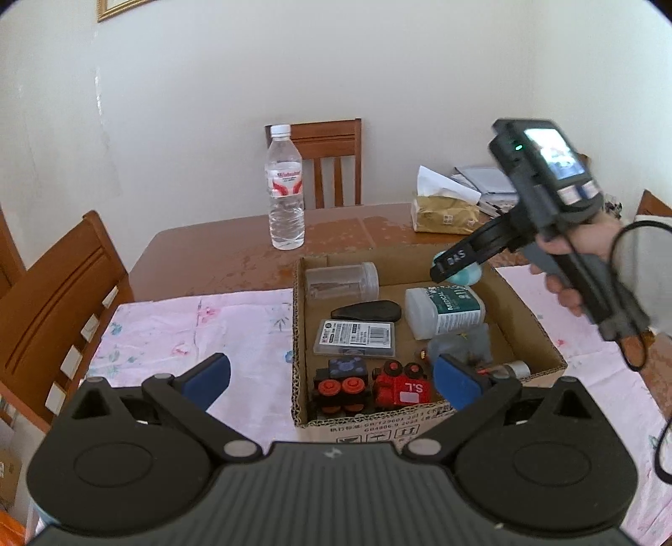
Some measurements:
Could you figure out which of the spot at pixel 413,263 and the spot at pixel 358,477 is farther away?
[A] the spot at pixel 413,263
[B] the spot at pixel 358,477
A
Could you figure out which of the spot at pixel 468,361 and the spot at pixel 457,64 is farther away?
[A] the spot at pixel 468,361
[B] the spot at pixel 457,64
B
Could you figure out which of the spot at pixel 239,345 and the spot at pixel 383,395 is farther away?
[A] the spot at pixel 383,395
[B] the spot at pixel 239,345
B
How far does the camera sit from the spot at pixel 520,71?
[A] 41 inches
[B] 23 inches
A
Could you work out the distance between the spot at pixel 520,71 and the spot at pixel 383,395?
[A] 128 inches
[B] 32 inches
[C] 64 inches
C
